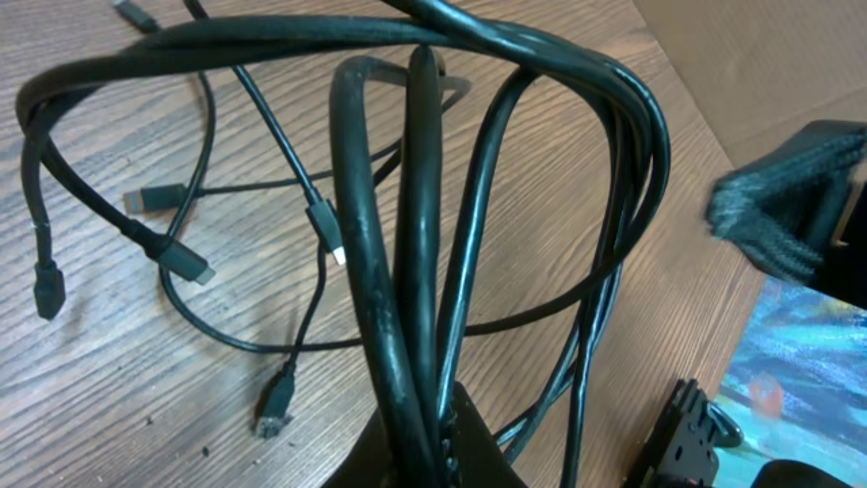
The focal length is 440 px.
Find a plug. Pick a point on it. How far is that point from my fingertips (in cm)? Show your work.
Where the fingertips would meet: pixel (430, 400), depth: about 9.5 cm
Plug: pixel (49, 289), depth: about 23.9 cm
Ahead = object depth - fingertip depth = 23.9 - 9.5 = 14.4 cm
Right of the fingertips: about -21.1 cm
Down from the fingertips: about -0.9 cm
Straight-line distance = sqrt(ahead^2 + right^2 + down^2) = sqrt(14.4^2 + (-21.1)^2 + (-0.9)^2) = 25.6 cm
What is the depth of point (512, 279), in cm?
41.0
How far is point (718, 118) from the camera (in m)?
0.689
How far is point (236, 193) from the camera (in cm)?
30.5
